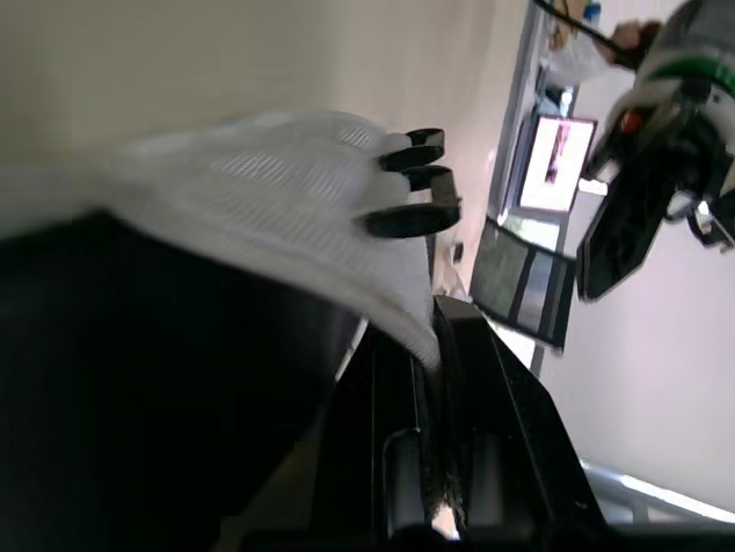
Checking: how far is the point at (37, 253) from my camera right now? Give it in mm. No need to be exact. Approx. 65 mm.
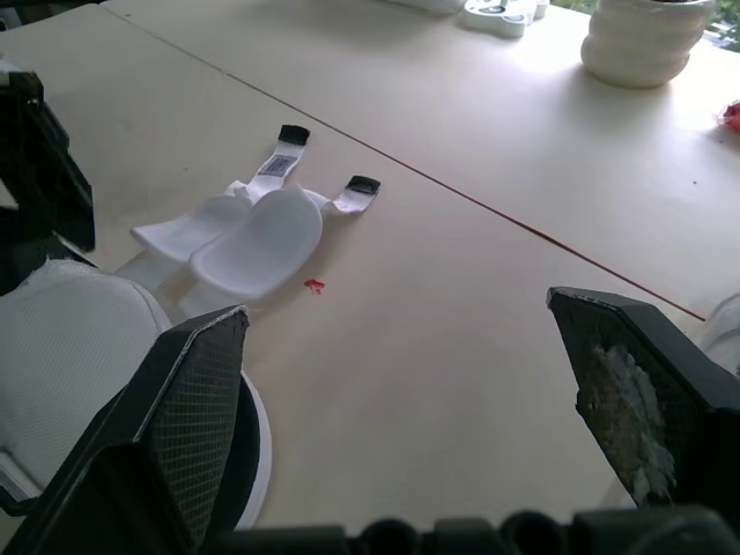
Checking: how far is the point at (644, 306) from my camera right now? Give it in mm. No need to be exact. Approx. 74 mm.
